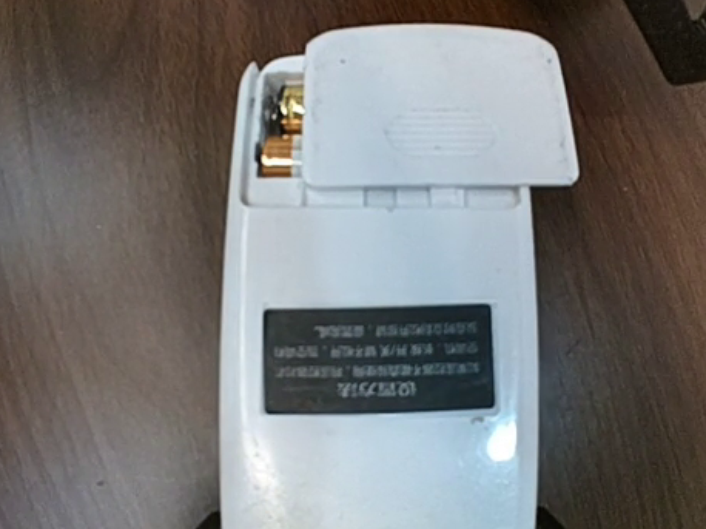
the black label how wide

1.6cm.

what length is the black label

3.7cm.

